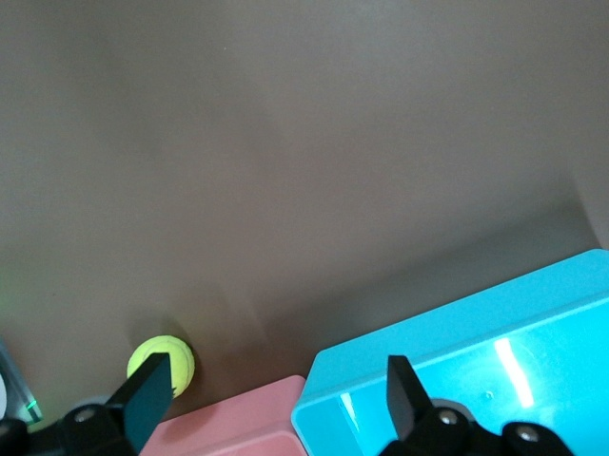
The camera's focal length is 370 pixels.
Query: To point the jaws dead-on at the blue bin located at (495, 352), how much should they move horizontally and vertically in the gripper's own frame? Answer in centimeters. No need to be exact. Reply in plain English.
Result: To center the blue bin located at (495, 352) on the tool axis, the gripper moves 20cm right and 9cm down.
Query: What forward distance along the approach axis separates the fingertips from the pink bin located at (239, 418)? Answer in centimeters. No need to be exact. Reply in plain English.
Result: In the pointing direction, the distance still to close between the jaws and the pink bin located at (239, 418) is 17cm.
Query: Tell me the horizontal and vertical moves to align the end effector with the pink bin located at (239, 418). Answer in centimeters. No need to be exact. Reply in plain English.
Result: In the plane perpendicular to the gripper's axis, the tool must move to align with the pink bin located at (239, 418) by 5cm left and 14cm down.
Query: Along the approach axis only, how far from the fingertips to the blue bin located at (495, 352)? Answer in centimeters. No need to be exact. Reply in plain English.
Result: Along the tool axis, the blue bin located at (495, 352) sits beyond the tool tip by 20cm.
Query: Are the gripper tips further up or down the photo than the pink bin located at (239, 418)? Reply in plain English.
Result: The gripper tips are further up in the photo.
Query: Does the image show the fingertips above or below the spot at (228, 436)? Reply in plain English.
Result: In the image, the fingertips are above the spot at (228, 436).
